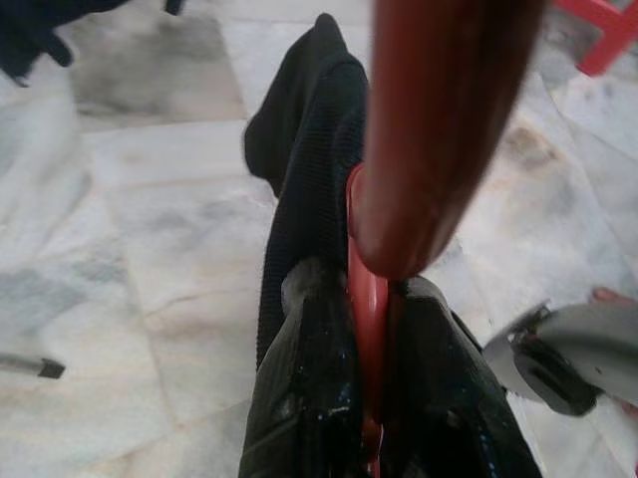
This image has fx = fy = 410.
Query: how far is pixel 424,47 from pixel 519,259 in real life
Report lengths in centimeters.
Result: 86.0 centimeters
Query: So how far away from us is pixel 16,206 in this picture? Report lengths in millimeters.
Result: 759 millimeters
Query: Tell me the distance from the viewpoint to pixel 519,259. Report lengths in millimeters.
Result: 815 millimeters
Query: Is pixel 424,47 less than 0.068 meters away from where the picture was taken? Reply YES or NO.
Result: YES
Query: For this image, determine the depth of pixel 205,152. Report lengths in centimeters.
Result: 80.1 centimeters
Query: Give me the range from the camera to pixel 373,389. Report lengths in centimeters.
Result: 6.9 centimeters
